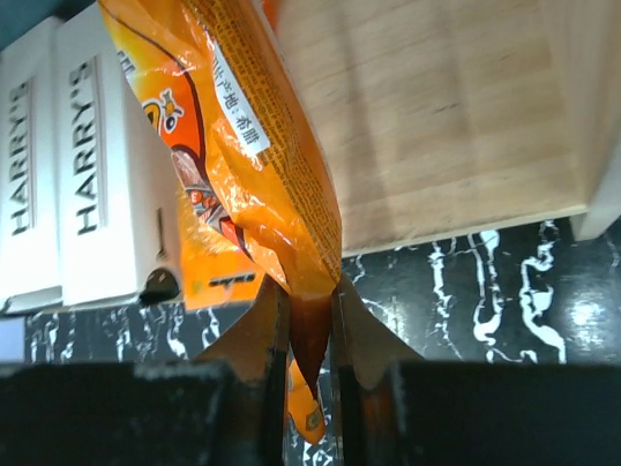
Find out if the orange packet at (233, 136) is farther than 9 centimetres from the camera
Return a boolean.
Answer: true
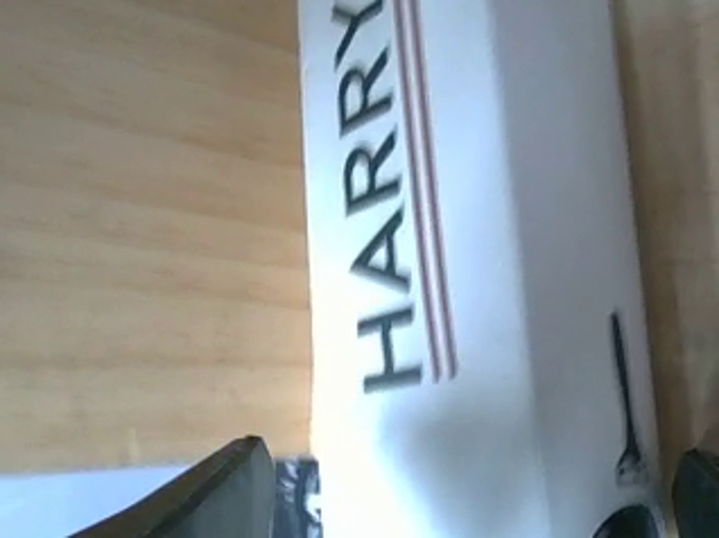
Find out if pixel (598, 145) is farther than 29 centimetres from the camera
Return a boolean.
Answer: false
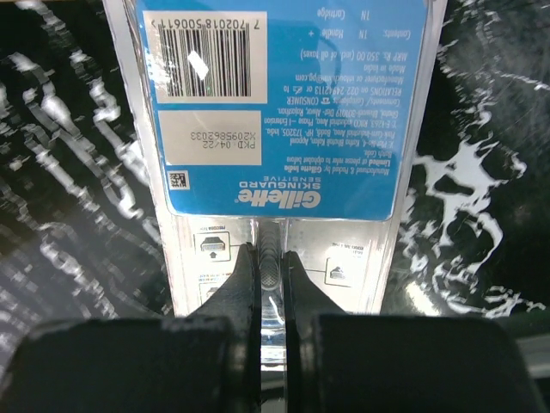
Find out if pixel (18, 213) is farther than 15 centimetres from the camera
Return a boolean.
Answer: true
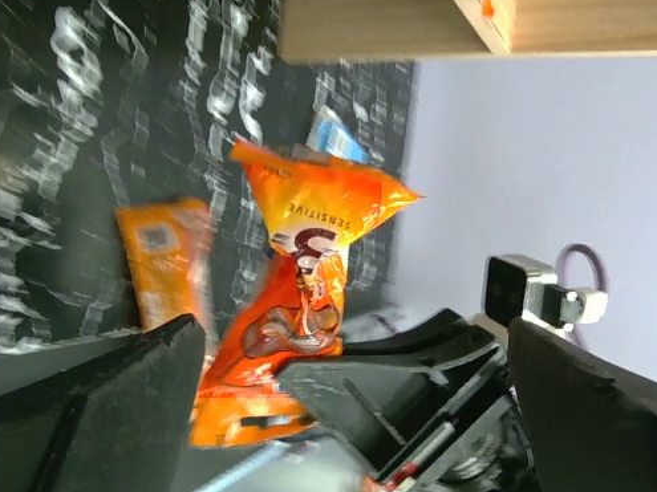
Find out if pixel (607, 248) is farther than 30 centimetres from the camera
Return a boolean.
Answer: true
